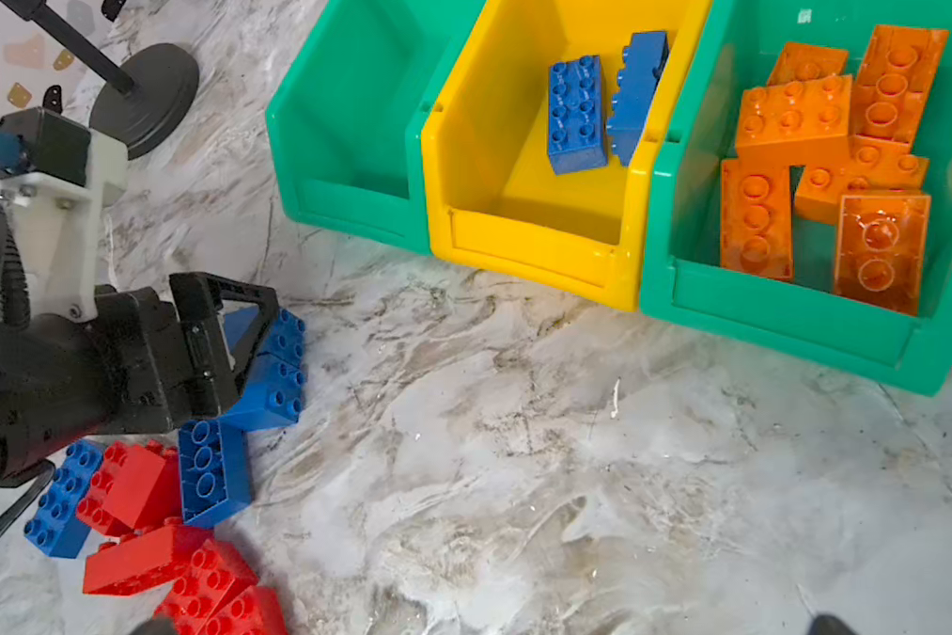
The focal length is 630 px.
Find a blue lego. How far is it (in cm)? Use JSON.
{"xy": [575, 79], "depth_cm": 38.0}
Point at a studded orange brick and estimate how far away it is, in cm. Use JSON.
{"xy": [757, 216], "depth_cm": 31.0}
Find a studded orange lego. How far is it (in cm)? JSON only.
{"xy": [901, 59], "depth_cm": 30.9}
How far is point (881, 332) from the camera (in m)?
0.246
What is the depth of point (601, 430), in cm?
31.3
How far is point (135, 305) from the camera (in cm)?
28.5
